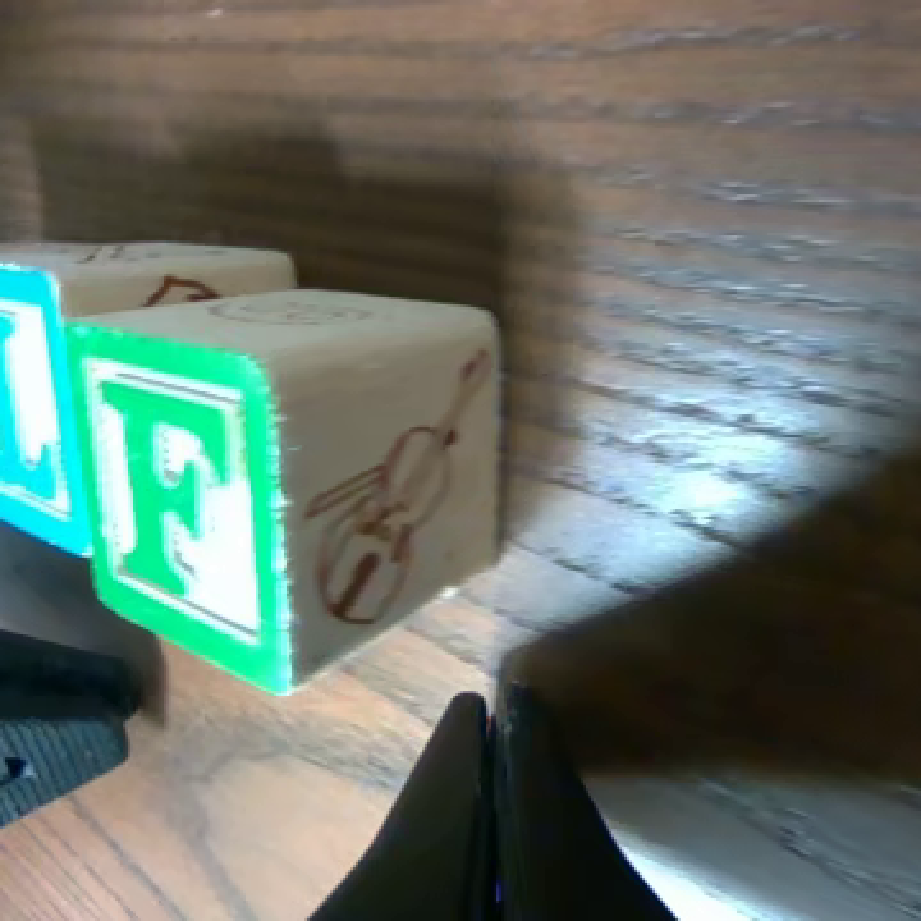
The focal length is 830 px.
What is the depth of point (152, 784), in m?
0.158
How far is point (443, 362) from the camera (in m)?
0.076
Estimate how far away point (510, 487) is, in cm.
8.9
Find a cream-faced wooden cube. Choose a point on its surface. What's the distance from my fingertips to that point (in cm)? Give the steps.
Where the fingertips would meet: pixel (481, 761), depth ≈ 9.5 cm
Cream-faced wooden cube: pixel (290, 423), depth ≈ 6.3 cm
Forward = object depth − fingertip depth = 6.3 − 9.5 = -3.2 cm
Right of the fingertips ≈ -1.5 cm
Down from the fingertips ≈ -3.7 cm
Total distance = √(forward² + right² + down²) = √((-3.2)² + (-1.5)² + (-3.7)²) = 5.1 cm
